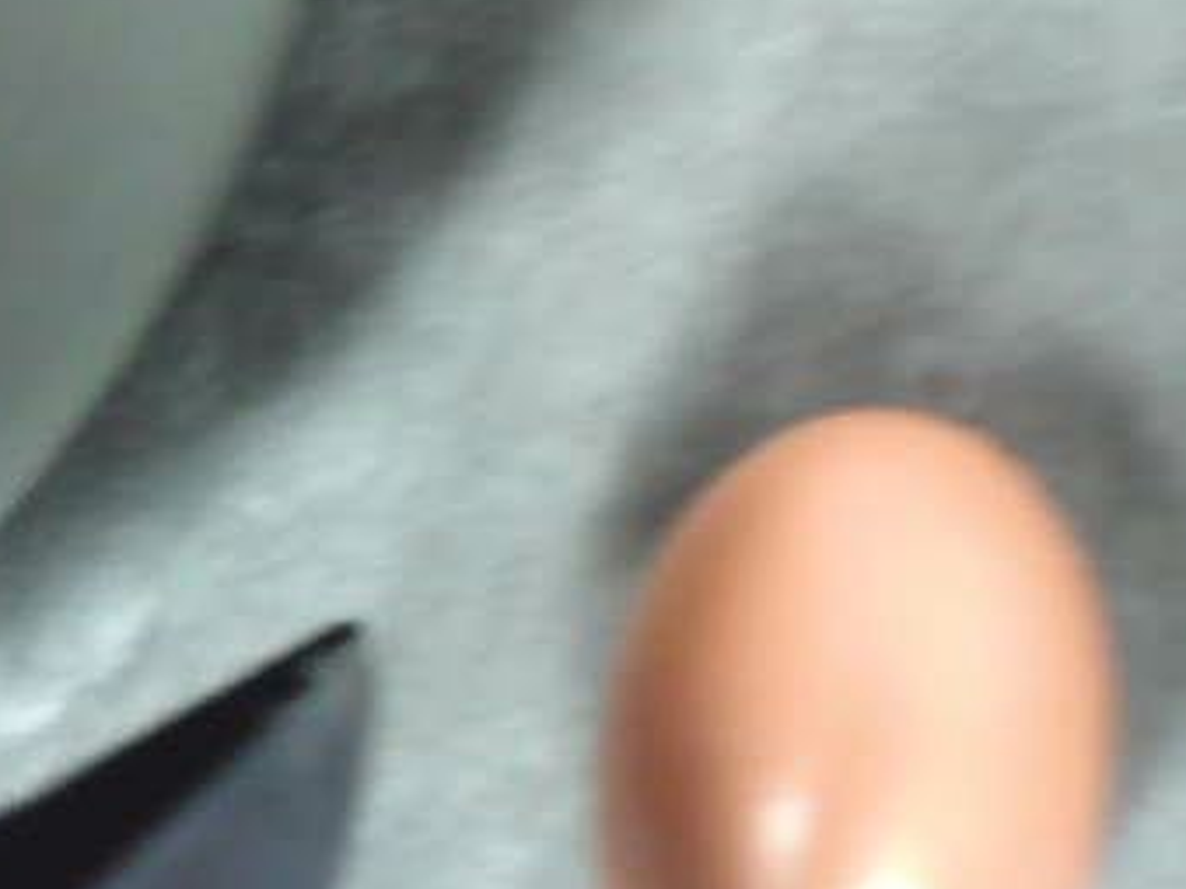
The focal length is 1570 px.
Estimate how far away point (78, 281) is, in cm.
12.6
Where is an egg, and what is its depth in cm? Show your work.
Location: (858, 694)
Opposite edges: (599, 757), (1110, 757)
Span in pixels = 1110 − 599 = 511 px
Actual span ≈ 4.1 cm
Distance = focal length × actual span / span in pixels = 1570 × 4.1 / 511 = 12.6 cm
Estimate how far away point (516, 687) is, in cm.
15.6
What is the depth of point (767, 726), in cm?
12.1
